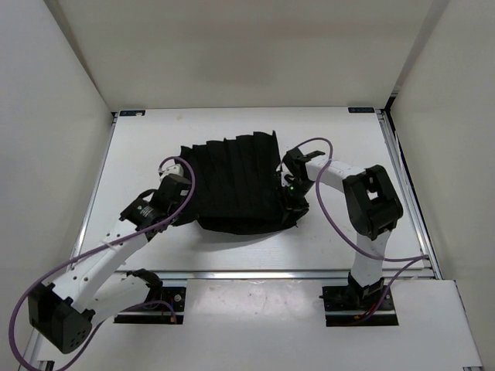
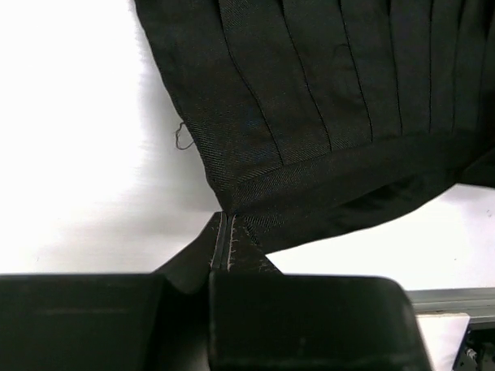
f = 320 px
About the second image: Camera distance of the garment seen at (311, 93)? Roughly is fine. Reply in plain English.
From where the picture was taken, the garment seen at (311, 93) is about 25 centimetres away.
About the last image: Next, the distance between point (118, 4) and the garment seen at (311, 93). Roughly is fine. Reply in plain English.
The Euclidean distance from point (118, 4) to the garment seen at (311, 93) measures 15 centimetres.
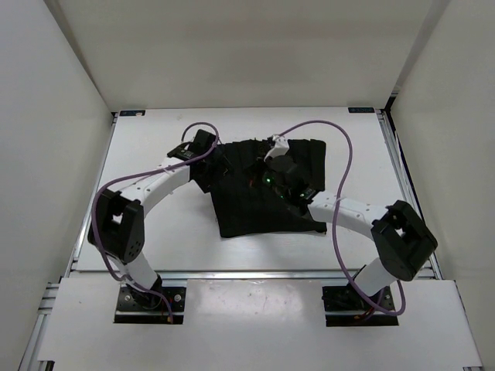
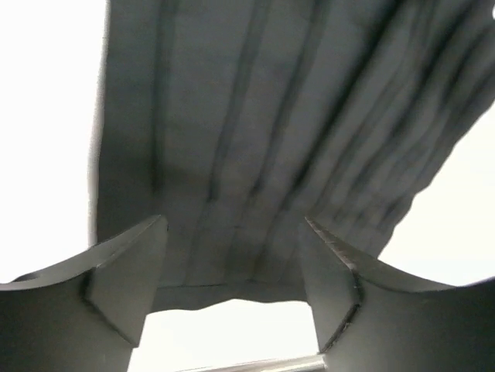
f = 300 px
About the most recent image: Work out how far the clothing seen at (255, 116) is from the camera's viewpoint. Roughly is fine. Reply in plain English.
The camera's distance to the clothing seen at (255, 116) comes out to 23 centimetres.
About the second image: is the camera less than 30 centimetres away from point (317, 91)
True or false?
True.
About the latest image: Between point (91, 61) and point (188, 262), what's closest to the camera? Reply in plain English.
Checking point (91, 61) against point (188, 262), the one with less depth is point (91, 61).
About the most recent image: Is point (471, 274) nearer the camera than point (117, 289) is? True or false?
False.
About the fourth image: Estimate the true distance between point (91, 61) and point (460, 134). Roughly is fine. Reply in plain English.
Taking depth into account, point (91, 61) and point (460, 134) are 42 centimetres apart.
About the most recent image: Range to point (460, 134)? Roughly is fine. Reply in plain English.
In camera coordinates, point (460, 134) has a depth of 38 centimetres.
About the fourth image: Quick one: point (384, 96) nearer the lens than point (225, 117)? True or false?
False.
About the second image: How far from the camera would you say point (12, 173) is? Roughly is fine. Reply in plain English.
Looking through the camera, point (12, 173) is about 23 centimetres away.
